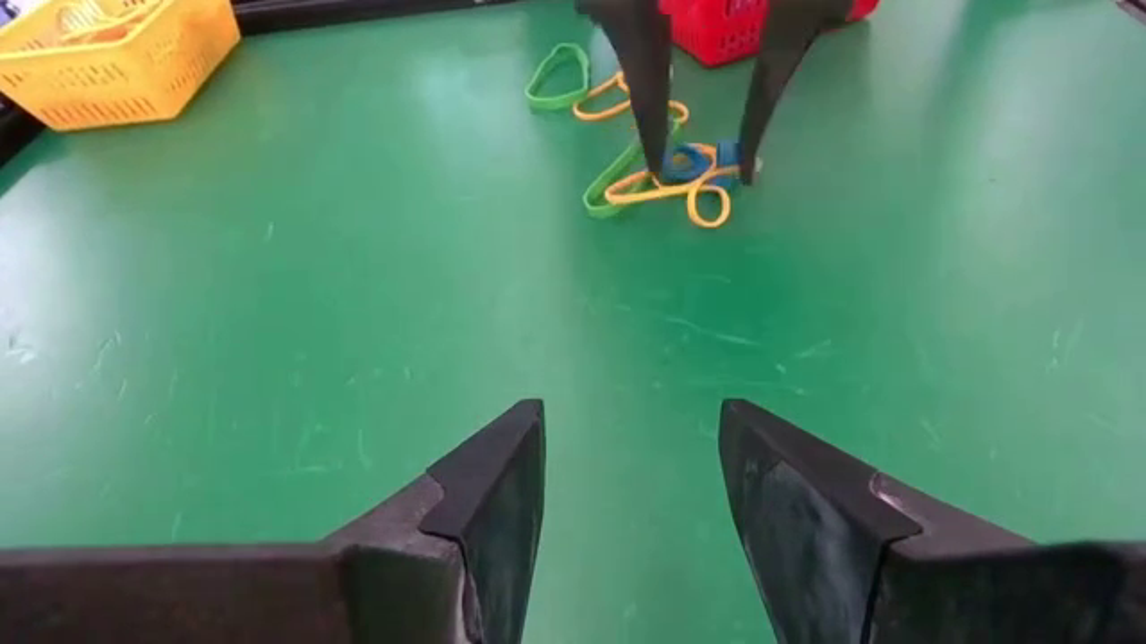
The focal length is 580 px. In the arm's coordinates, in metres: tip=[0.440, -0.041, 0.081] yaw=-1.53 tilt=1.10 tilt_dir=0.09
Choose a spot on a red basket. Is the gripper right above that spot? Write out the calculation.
Red basket: at (718, 43)
Spot straight below the gripper: (642, 583)
Error right in the picture ≈ 0.068 m
Error up in the picture ≈ 0.297 m
Picture right, in the arm's axes = (cos(yaw), sin(yaw)) = (cos(-1.53), sin(-1.53)) = (0.041, -0.999)
Picture up, in the arm's axes = (-sin(yaw), cos(yaw)) = (0.999, 0.041)
Move = error right * picture right + error up * picture up = 0.068 * (0.041, -0.999) + 0.297 * (0.999, 0.041) = (0.299, -0.056) m
Goal = tip + move = (0.440, -0.041) + (0.299, -0.056) = (0.739, -0.097) m
Distance to move = sqrt(0.299^2 + (-0.056)^2) = 0.304 m
Lined up (within 0.02 m)? 0.304 >= 0.02, so no
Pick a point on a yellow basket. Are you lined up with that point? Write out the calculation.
Yellow basket: at (85, 83)
Spot straight below the gripper: (642, 583)
Error right in the picture ≈ -0.328 m
Error up in the picture ≈ 0.301 m
Picture right, in the arm's axes = (cos(yaw), sin(yaw)) = (cos(-1.53), sin(-1.53)) = (0.041, -0.999)
Picture up, in the arm's axes = (-sin(yaw), cos(yaw)) = (0.999, 0.041)
Move = error right * picture right + error up * picture up = -0.328 * (0.041, -0.999) + 0.301 * (0.999, 0.041) = (0.287, 0.340) m
Goal = tip + move = (0.440, -0.041) + (0.287, 0.340) = (0.727, 0.299) m
Distance to move = sqrt(0.287^2 + 0.340^2) = 0.445 m
Lined up (within 0.02 m)? 0.445 >= 0.02, so no
